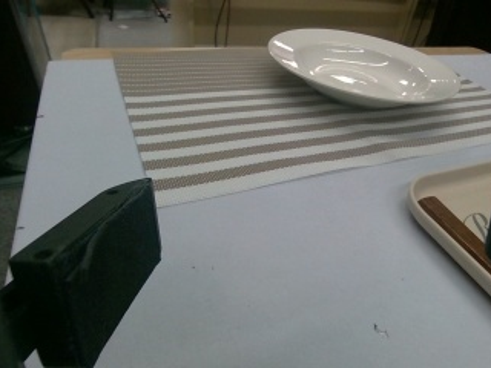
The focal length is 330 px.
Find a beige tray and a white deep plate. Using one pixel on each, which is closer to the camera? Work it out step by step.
Beige tray: pixel (454, 180), depth ≈ 25.7 cm
White deep plate: pixel (361, 65), depth ≈ 42.4 cm
Compare the depths: 25.7 < 42.4
Closer to the camera: beige tray
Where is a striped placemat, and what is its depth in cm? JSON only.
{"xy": [269, 124], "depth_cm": 29.3}
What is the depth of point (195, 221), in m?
0.196
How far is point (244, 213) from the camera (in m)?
0.206
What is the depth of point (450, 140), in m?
0.322
